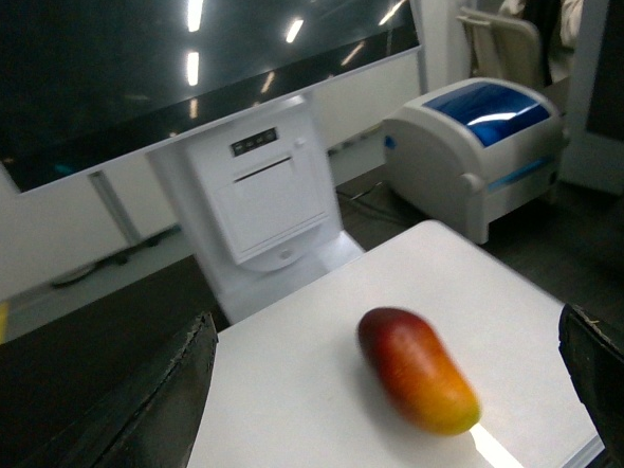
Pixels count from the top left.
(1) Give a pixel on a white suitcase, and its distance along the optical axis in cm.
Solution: This image doesn't seem to have a white suitcase in it.
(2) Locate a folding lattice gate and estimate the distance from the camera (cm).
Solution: I can't find the folding lattice gate in this picture.
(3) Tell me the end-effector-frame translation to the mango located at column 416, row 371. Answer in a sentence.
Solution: To touch the mango located at column 416, row 371, the robot must shift its gripper 4.3 cm to the right, 18.0 cm down and 13.8 cm forward.
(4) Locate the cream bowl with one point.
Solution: I can't find the cream bowl in this picture.
